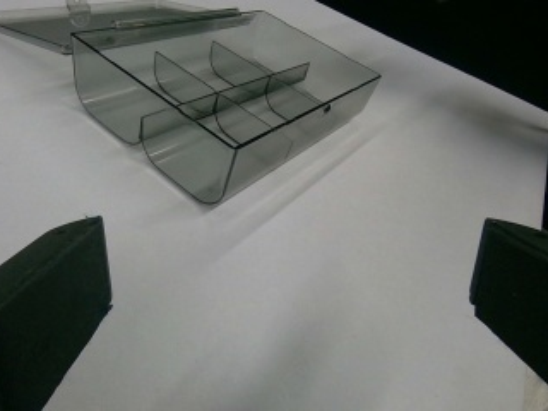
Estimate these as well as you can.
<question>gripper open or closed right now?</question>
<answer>The gripper is open, with a wide gap between its two fingers.</answer>
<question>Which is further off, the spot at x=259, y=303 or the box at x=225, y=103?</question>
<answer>Of the spot at x=259, y=303 and the box at x=225, y=103, the camera is farther from the box at x=225, y=103.</answer>
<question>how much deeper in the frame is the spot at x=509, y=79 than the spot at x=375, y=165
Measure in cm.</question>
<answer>Along the optical axis, the spot at x=509, y=79 is offset behind the spot at x=375, y=165 by 25.6 cm.</answer>
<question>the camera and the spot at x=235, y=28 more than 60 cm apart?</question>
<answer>Nope</answer>
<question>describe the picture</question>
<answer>A see-through grey plastic box with dividers and an open lid sits on a white surface, with two dark gripper fingers at the left and right edges.</answer>
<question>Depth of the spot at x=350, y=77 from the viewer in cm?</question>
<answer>The spot at x=350, y=77 sits 30.8 cm from the camera.</answer>
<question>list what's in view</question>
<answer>clear divided box with lid, white surface, two dark gripper fingers</answer>
